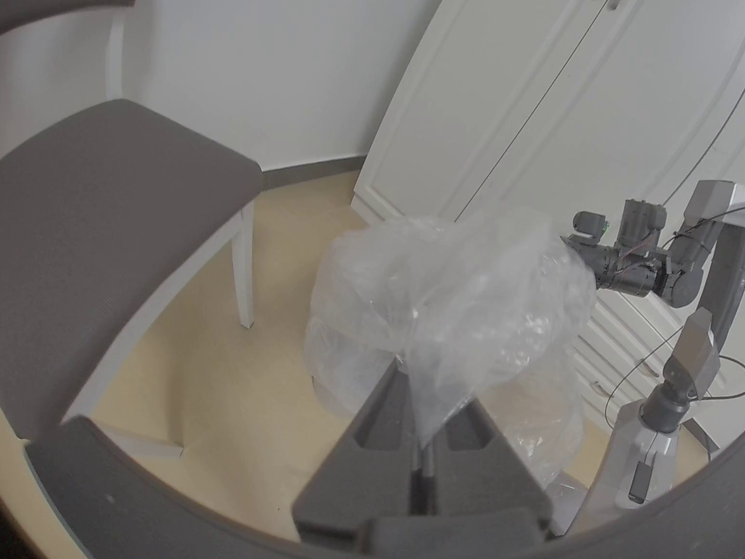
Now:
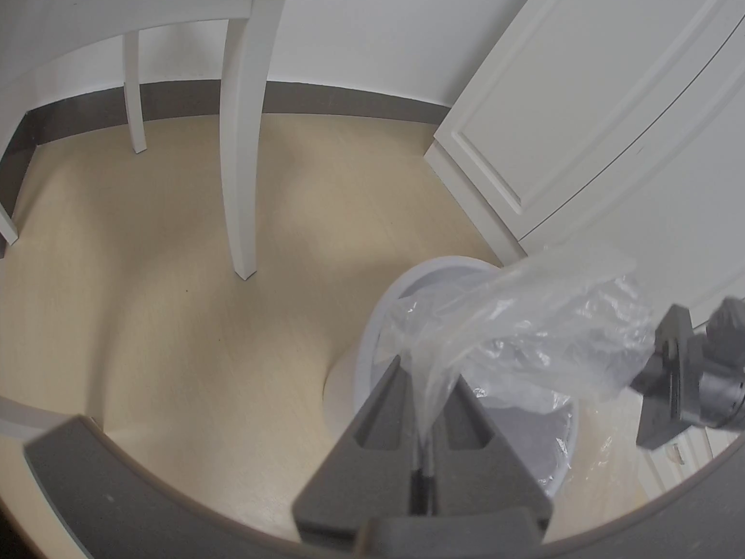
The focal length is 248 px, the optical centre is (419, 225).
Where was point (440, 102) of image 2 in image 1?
[356, 153]
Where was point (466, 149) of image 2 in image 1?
[378, 198]
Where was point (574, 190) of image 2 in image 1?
[454, 217]
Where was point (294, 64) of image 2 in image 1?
hidden
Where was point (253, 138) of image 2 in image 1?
[250, 261]
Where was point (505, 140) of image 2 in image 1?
[403, 189]
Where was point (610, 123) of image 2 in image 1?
[468, 168]
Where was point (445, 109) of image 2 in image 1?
[362, 158]
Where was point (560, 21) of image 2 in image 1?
[425, 94]
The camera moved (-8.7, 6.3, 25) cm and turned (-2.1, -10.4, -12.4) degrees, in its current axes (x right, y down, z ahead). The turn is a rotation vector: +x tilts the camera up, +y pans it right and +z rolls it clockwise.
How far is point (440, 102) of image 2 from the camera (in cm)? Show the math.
Match in image 1: (356, 153)
Lens distortion: too large to triangulate
Depth ≈ 92.7 cm
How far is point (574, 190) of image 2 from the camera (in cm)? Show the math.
Match in image 1: (454, 217)
Lens distortion: too large to triangulate
Depth ≈ 48.7 cm
